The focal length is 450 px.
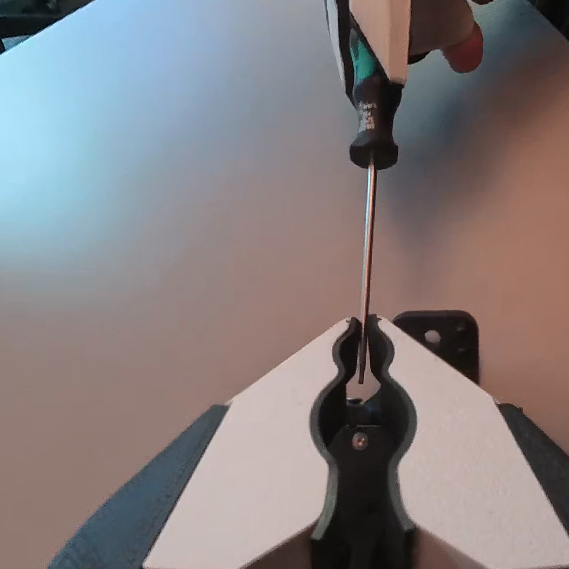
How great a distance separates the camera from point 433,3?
0.635ft

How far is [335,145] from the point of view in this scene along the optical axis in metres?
0.245

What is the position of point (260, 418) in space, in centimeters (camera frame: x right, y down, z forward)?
(-0.4, 2.8, 9.1)

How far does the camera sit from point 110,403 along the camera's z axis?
0.222 metres

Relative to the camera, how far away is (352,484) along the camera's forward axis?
0.493ft

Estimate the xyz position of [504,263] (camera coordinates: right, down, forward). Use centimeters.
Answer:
(9.2, -0.8, 17.6)

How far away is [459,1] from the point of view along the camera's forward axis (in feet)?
0.637

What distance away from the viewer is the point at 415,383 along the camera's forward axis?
0.096 metres

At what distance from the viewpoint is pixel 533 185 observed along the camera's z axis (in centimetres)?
18.8

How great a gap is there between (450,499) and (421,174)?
17.7cm

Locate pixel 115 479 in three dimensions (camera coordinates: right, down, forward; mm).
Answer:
(-71, 87, 200)

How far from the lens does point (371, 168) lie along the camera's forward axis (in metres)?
0.157

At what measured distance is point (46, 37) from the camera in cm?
41.2

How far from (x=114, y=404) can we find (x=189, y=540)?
16.8 centimetres
